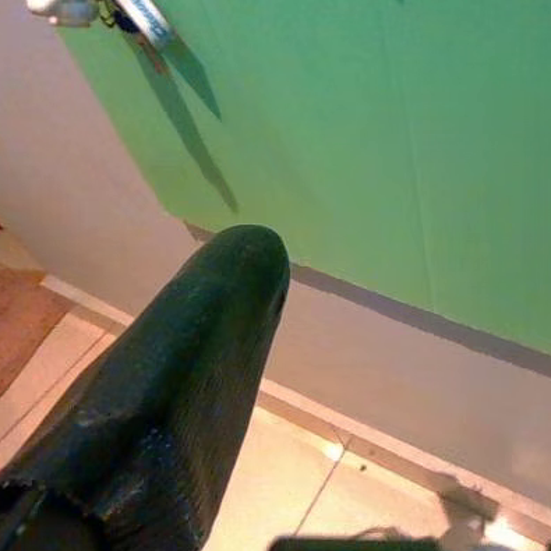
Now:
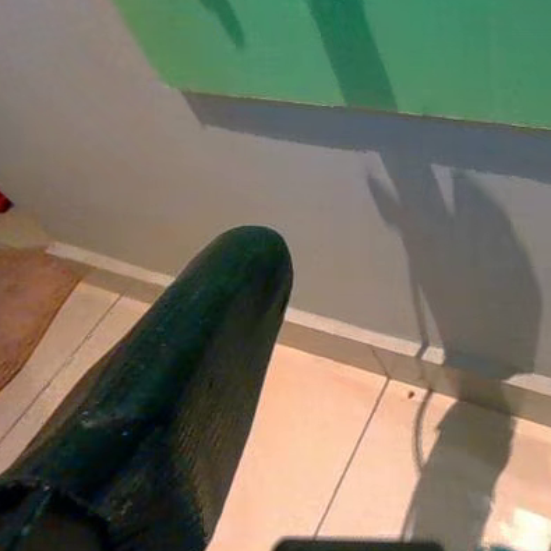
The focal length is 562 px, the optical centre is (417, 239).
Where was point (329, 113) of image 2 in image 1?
[304, 267]
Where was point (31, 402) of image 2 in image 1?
[8, 429]
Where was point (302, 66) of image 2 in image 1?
[283, 237]
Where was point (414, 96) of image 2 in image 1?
[372, 280]
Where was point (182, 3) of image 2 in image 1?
[189, 173]
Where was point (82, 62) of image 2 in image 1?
[98, 176]
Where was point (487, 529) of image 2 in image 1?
out of view
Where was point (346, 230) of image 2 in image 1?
[313, 339]
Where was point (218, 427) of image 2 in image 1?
on the gripper
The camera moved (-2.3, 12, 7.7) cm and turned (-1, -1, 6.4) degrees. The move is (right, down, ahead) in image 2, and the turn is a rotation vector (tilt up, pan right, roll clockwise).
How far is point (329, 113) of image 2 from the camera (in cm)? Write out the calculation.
In image 1: (304, 267)
Lens distortion: small
Without the rotation = (304, 267) rotated by (1, 1, -6.4) degrees = (318, 269)
Shift in y = 269 - 113 = 156 px
Pixels from centre = 269 - 239 = 30 px
Depth = (focal length * move down - pixels from centre * move ahead) / shift = (562 * 12 - 30 * 7.7) / 156 = (6744 - 231) / 156 = 6513 / 156 = 41.8 cm
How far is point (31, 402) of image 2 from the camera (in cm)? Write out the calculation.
In image 1: (8, 429)
Lens distortion: small
Without the rotation = (8, 429) rotated by (1, 1, -6.4) degrees = (48, 459)
Shift in y = 459 - 402 = 57 px
Pixels from centre = 459 - 239 = 220 px
Depth = (focal length * move down - pixels from centre * move ahead) / shift = (562 * 12 - 220 * 7.7) / 57 = (6744 - 1694) / 57 = 5050 / 57 = 88.6 cm
